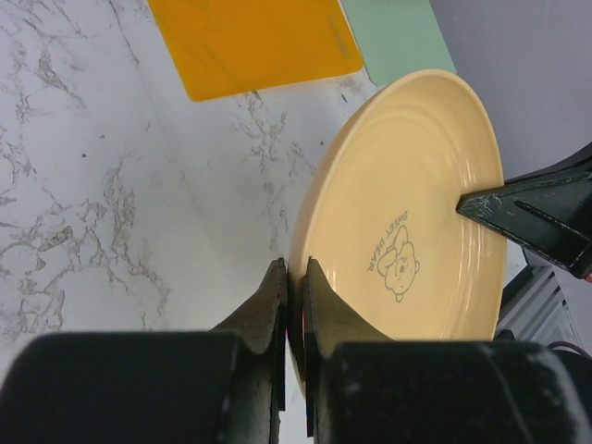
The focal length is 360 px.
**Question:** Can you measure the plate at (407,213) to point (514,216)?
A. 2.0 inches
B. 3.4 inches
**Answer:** B. 3.4 inches

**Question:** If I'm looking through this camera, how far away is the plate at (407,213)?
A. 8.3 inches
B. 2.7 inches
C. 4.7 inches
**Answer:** A. 8.3 inches

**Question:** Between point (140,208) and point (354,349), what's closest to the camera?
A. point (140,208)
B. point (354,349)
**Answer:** B. point (354,349)

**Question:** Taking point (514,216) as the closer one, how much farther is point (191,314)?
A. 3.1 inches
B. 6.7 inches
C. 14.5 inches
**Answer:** A. 3.1 inches

